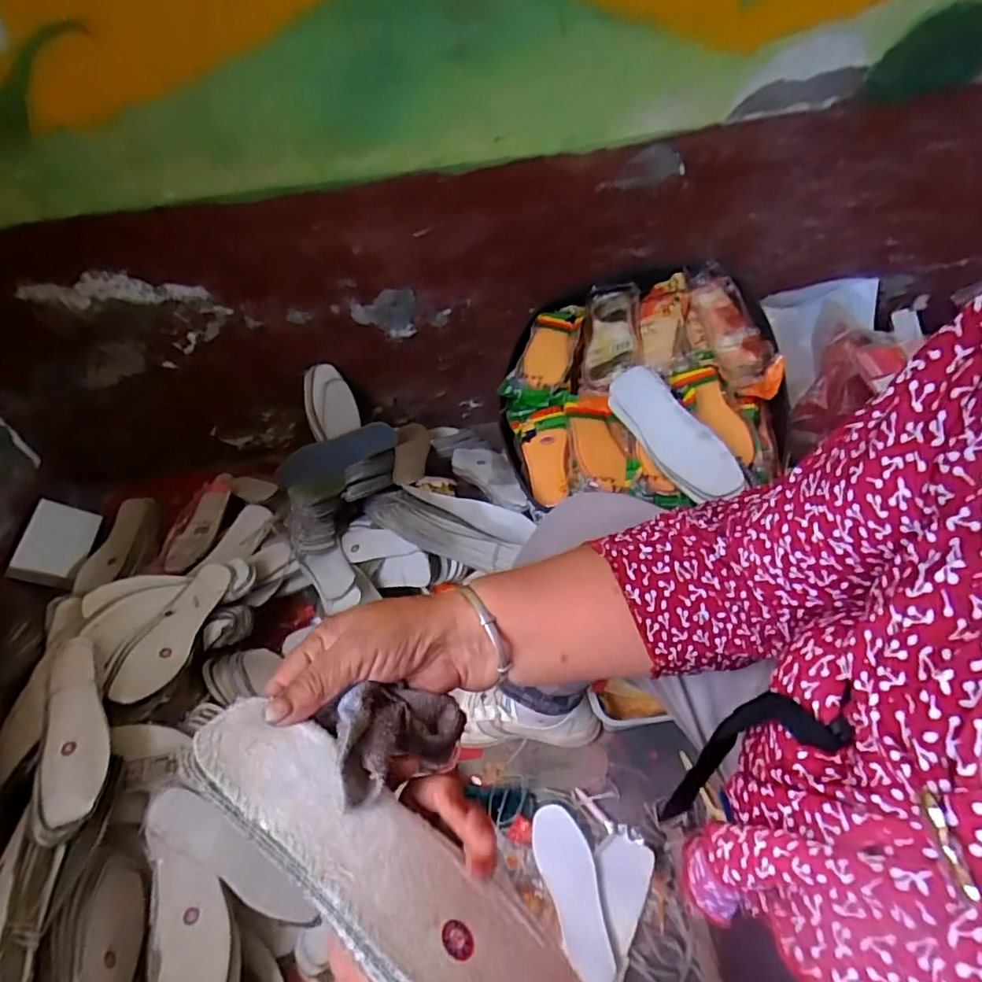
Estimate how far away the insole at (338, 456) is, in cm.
102.9
